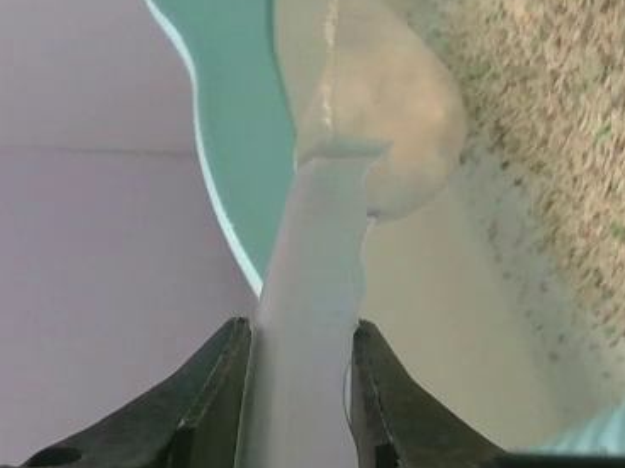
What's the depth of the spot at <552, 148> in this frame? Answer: 32.9cm
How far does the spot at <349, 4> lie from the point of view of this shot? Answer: 20.9cm
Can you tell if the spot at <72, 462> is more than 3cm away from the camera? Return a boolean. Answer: true
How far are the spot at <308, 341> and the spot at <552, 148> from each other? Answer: 23.3cm
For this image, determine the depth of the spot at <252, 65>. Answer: 43.3cm
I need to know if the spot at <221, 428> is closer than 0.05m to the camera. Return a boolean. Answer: false
